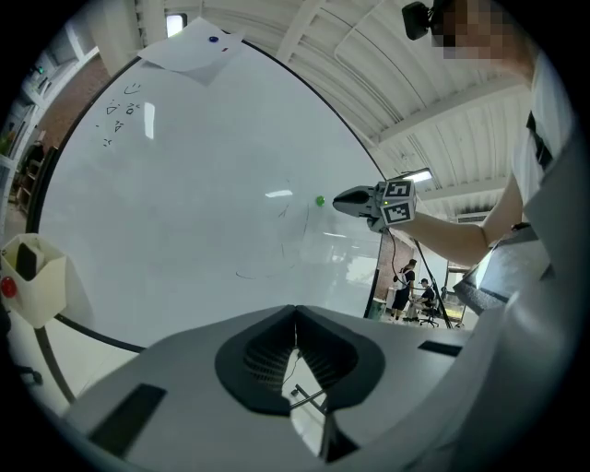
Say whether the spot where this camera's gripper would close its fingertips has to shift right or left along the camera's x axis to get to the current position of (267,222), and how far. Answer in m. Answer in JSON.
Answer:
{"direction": "left", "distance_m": 0.073}

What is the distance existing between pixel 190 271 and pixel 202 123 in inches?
11.93

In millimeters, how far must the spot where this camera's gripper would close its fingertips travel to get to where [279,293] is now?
268

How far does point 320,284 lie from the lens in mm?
449

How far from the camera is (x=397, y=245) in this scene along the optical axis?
421.6cm

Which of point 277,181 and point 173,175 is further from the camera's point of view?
point 277,181

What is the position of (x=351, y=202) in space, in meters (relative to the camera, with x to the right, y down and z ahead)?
(0.153, -0.087, 0.356)

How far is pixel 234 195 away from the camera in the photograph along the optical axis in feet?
0.892

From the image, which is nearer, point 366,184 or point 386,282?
point 366,184

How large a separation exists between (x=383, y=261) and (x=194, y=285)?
15.252 ft

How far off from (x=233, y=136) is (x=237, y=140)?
0.012 meters

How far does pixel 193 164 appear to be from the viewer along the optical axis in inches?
8.49

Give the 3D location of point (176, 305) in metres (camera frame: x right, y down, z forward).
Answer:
(-0.231, 0.139, 0.204)

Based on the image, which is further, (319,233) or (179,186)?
(319,233)

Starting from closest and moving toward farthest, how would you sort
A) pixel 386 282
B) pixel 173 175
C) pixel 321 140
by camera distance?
pixel 173 175
pixel 321 140
pixel 386 282

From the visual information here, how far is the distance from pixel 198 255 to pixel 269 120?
371 millimetres

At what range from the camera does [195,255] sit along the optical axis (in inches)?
9.09

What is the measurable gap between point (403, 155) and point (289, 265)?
2573mm

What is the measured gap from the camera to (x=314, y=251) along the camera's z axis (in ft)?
1.389

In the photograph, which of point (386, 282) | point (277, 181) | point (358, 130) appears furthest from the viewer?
point (386, 282)

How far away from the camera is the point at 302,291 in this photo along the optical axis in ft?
1.318

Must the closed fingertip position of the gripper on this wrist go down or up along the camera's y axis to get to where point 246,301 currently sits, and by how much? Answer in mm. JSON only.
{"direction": "down", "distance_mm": 105}

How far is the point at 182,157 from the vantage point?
201 mm

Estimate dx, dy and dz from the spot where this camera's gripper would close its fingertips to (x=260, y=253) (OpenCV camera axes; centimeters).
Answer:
(-8.8, -1.0, 20.5)

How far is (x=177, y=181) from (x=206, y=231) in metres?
0.111

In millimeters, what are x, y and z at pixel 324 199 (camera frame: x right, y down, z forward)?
(91, -110, 425)

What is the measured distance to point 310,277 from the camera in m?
0.418
